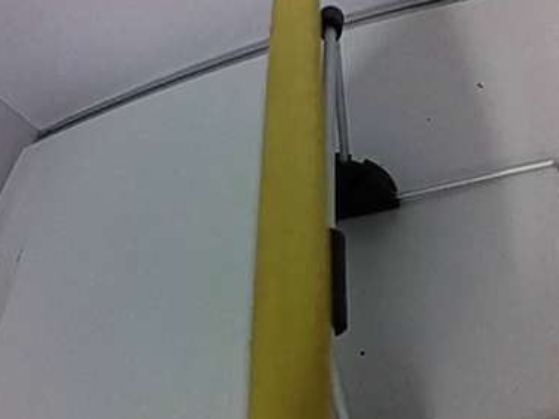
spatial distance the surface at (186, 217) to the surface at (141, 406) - 14.7cm
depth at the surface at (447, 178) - 28.8cm
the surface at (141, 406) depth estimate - 31.8cm
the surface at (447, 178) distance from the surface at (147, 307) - 22.7cm
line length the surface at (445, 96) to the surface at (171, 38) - 33.6cm
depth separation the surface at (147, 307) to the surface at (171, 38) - 17.7cm
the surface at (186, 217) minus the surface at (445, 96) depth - 7.3cm
